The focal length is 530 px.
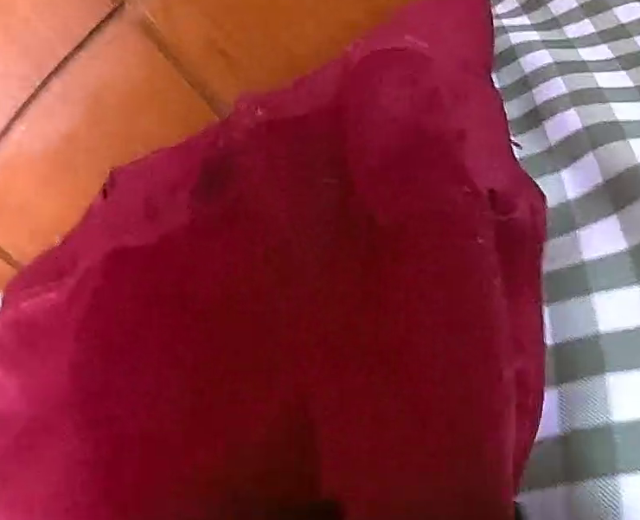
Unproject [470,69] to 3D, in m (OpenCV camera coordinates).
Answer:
(0.053, -0.075, 0.193)

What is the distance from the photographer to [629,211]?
145 millimetres

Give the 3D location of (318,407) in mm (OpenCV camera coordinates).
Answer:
(-1, 35, 124)

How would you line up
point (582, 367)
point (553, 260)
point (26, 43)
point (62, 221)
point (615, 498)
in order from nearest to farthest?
point (615, 498), point (582, 367), point (553, 260), point (26, 43), point (62, 221)

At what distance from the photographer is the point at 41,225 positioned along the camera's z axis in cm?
59.5

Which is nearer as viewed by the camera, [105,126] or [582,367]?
[582,367]

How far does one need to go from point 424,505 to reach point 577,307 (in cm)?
7.4

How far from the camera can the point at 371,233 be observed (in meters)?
0.14

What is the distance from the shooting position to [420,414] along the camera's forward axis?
0.355 ft

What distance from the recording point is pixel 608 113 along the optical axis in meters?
0.18

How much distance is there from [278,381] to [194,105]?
0.40m

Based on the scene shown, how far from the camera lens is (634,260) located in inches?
5.30

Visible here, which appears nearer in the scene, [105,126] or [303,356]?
[303,356]

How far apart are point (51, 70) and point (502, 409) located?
51.2cm

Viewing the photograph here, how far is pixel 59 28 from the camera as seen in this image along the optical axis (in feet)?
1.38

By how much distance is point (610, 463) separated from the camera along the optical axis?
0.341 ft

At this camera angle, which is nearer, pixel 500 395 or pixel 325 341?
pixel 500 395

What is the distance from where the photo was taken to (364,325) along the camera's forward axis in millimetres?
126

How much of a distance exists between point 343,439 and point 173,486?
0.06 metres

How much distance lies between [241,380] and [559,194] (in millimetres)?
117

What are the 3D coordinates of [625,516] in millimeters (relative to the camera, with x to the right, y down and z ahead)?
(66, 54, 94)

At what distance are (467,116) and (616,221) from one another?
58mm

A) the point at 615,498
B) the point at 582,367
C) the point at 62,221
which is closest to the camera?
the point at 615,498
